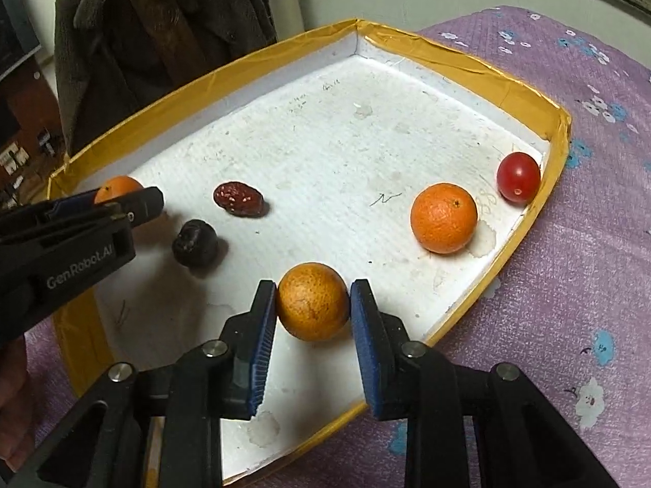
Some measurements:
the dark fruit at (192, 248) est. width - 0.9 in.
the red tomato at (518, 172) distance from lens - 5.9 in.
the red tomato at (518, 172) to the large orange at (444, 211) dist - 2.4 in.
